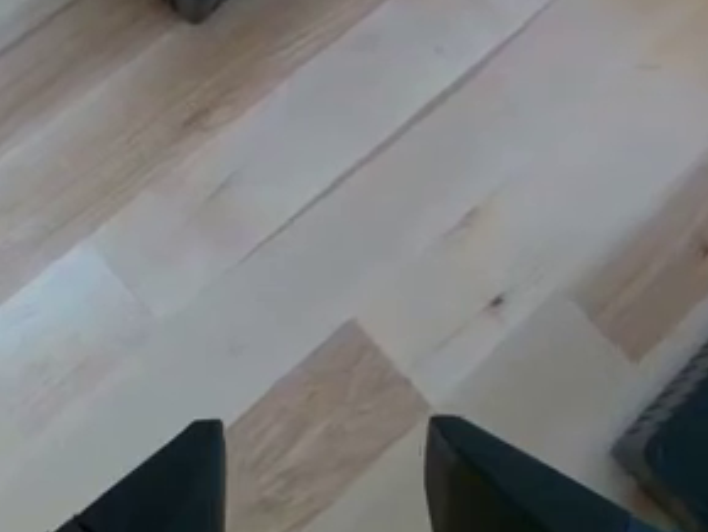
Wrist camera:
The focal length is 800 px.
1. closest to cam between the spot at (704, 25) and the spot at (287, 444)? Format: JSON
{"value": "spot at (287, 444)"}
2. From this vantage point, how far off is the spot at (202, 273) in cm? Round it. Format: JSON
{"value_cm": 30}
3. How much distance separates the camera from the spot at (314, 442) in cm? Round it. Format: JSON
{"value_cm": 29}
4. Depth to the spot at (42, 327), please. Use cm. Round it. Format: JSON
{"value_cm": 28}
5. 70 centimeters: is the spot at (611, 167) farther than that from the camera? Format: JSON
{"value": false}
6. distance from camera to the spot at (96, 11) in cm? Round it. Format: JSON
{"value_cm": 31}
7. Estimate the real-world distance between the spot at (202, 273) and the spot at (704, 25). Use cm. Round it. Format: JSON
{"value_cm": 25}
